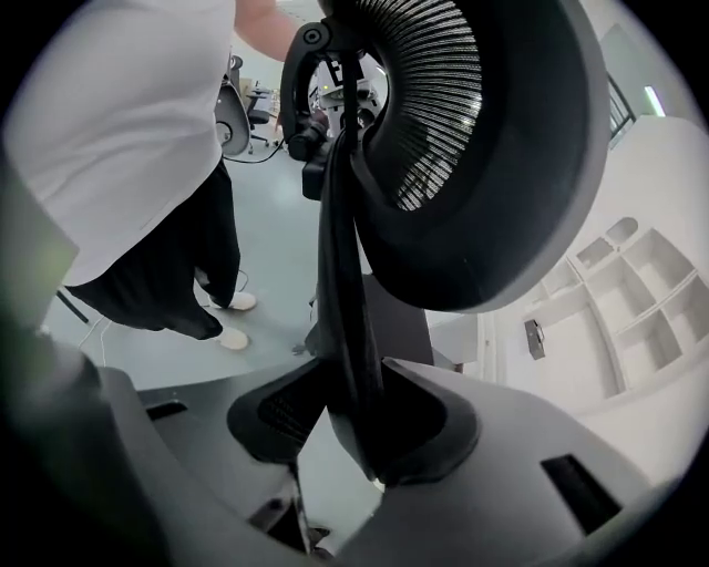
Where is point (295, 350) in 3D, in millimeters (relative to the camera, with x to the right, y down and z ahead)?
(-373, 428, 945)

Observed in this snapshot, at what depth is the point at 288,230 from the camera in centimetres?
139.4

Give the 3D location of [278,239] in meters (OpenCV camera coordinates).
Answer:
(-0.652, -0.340, 1.310)

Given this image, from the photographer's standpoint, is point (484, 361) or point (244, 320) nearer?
point (484, 361)

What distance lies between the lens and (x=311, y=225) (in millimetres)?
1541

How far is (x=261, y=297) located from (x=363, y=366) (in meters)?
1.129

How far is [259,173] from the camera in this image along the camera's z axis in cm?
164.0

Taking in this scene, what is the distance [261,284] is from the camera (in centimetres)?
106.6

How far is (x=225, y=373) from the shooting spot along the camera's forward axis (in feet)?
2.308

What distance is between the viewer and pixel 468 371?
1274 mm

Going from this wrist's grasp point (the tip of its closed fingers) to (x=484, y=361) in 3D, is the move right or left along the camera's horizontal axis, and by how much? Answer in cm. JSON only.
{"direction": "right", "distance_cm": 62.0}

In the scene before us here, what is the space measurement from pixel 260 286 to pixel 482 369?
1.369m

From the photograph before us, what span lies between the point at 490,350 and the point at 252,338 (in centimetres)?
128.6

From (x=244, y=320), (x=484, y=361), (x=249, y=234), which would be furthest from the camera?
(x=249, y=234)

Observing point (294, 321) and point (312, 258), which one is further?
point (312, 258)

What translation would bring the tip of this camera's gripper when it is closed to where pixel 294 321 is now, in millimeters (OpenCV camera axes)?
(-398, 216, 927)

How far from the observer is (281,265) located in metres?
1.204

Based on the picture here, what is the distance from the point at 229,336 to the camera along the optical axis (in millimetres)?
768

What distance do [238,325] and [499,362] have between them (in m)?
1.388

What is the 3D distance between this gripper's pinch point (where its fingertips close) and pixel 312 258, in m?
1.317

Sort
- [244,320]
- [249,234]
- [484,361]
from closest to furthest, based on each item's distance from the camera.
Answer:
1. [484,361]
2. [244,320]
3. [249,234]

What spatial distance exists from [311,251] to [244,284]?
594 mm

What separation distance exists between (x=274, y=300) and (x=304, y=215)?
3.102ft

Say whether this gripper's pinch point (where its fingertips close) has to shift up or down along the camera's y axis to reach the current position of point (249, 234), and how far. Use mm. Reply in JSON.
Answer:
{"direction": "up", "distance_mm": 432}

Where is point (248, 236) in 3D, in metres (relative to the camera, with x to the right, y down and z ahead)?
(-0.874, -0.357, 1.202)

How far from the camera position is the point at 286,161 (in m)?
1.980
